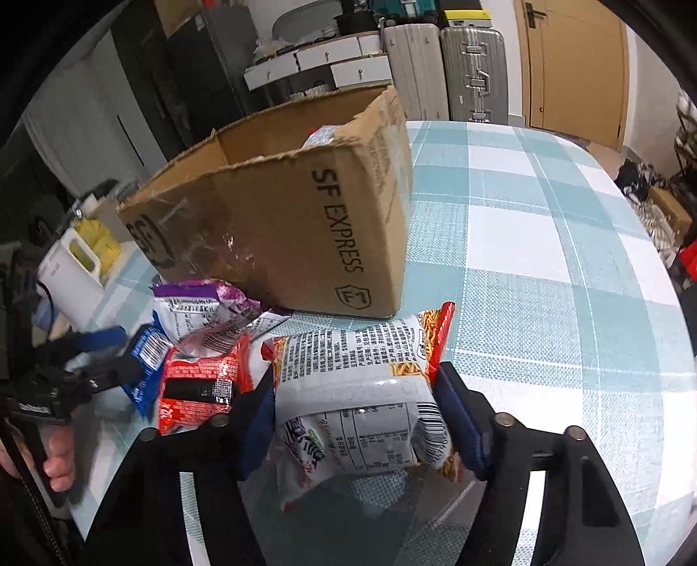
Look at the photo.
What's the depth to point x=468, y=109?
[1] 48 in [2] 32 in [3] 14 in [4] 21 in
[1]
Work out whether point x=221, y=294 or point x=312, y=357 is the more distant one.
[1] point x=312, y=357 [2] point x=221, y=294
[2]
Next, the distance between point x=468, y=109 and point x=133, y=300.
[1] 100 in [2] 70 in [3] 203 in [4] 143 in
[2]
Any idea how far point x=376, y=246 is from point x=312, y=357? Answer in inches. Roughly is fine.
2 in
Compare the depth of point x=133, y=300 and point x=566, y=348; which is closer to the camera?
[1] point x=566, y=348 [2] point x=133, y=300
[1]
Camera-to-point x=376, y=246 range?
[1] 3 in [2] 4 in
[2]
